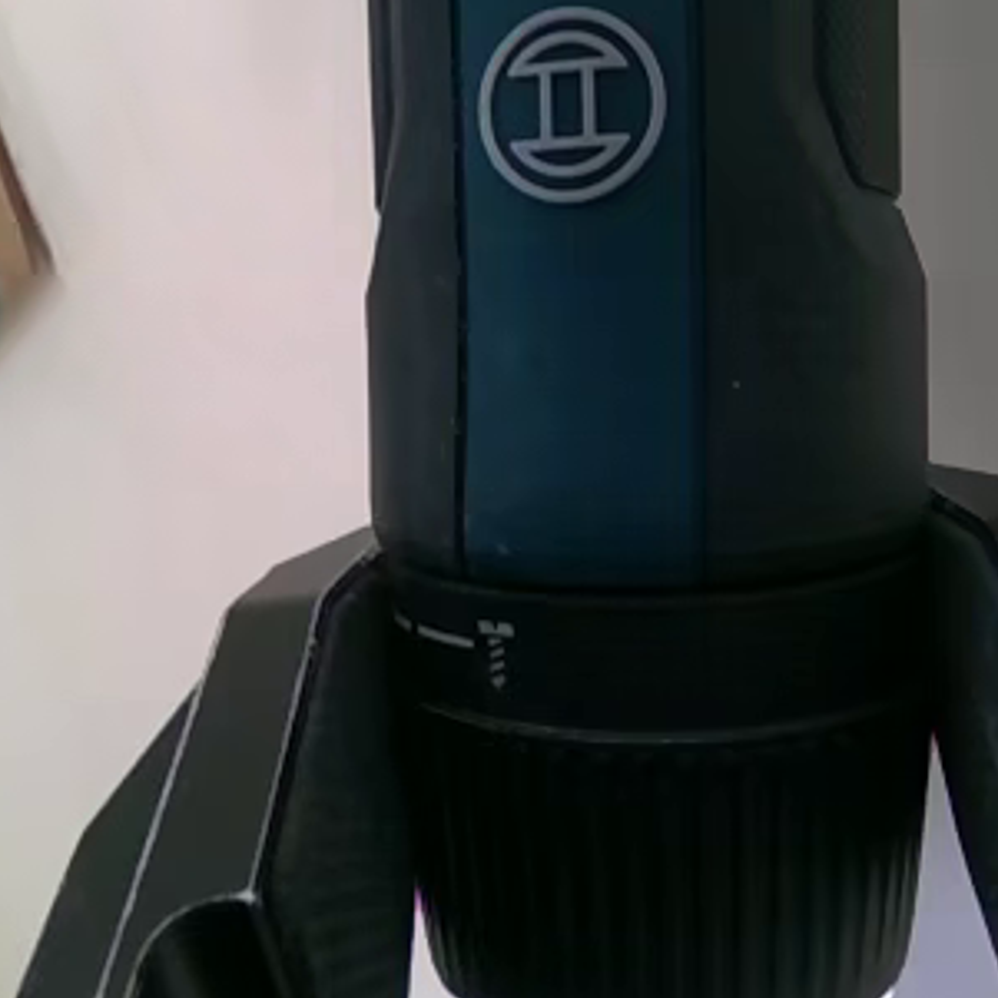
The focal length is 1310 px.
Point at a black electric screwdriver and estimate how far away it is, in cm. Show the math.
Location: (648, 293)
Endpoints: (373, 376), (924, 367)
Span in the image = sqrt((924 - 373)**2 + (376 - 367)**2) = 551 px
True span ~ 3.5 cm
Distance from the camera = focal length * true span / span in the image = 1310 * 3.5 / 551 = 8.3 cm
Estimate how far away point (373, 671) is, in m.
0.084
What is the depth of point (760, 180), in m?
0.076
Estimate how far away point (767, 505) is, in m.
0.077
